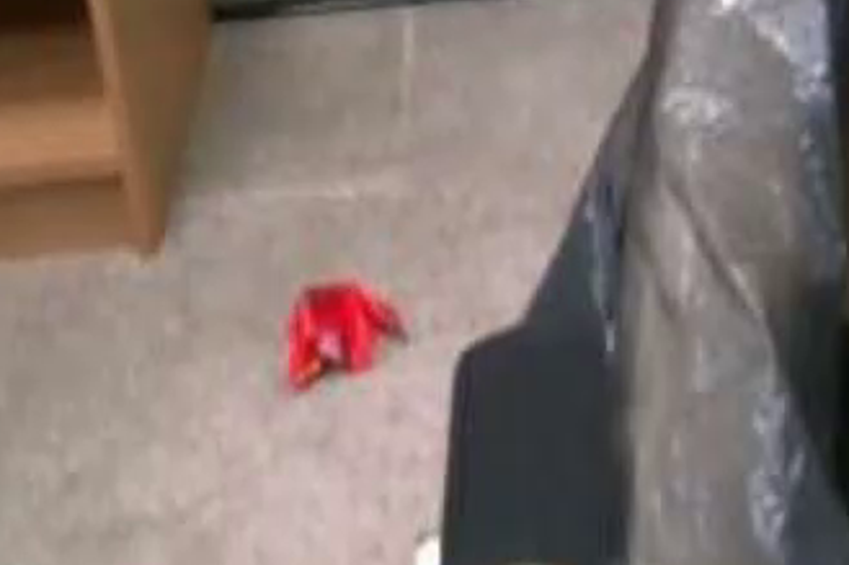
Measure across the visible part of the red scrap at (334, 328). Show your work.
True span ≈ 8.1 cm
Opposite edges: (287, 343), (396, 310)
Span in pixels = √((396 - 287)² + (343 - 310)²) = 114 px
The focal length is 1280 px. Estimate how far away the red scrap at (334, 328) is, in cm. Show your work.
Depth = focal length · true span / span in pixels = 1280 · 8.1 / 114 = 90.9 cm
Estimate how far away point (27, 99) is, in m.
1.071
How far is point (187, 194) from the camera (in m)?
1.083
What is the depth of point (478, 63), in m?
1.222
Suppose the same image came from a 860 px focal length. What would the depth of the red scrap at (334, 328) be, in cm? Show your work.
Depth = focal length · true span / span in pixels = 860 · 8.1 / 114 = 61.1 cm
